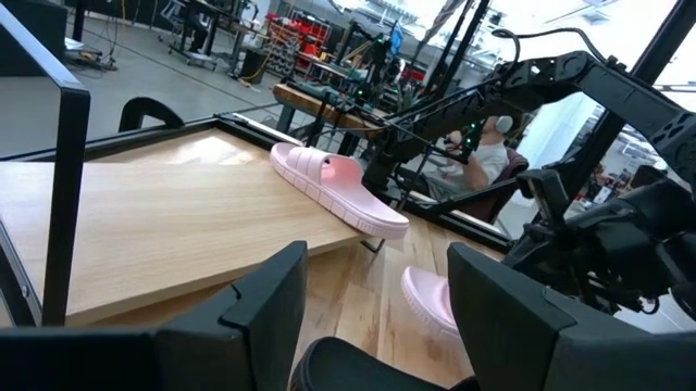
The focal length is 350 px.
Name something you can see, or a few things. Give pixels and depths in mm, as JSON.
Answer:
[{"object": "shelf", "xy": [163, 217], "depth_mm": 329}]

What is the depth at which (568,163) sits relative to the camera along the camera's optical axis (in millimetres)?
684

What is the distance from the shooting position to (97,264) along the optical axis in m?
0.252

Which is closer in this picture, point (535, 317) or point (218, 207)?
point (535, 317)

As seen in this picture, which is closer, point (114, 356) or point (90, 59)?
point (114, 356)

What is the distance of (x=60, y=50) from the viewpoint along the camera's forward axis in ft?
8.784

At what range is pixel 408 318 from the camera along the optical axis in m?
0.411

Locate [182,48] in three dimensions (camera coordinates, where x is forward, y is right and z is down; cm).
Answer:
(441.0, -212.3, -189.6)

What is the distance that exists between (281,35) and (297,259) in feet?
15.125

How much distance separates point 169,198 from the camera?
36.3cm

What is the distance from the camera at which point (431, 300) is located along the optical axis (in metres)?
0.407

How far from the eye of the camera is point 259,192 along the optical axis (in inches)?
17.95

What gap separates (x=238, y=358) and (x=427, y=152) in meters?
0.654

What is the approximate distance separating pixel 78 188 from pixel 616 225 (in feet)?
1.429

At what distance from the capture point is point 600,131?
2.084ft

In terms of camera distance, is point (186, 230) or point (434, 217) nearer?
point (186, 230)

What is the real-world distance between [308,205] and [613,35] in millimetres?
4494

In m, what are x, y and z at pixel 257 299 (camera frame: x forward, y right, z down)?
(0.068, -0.018, 0.020)
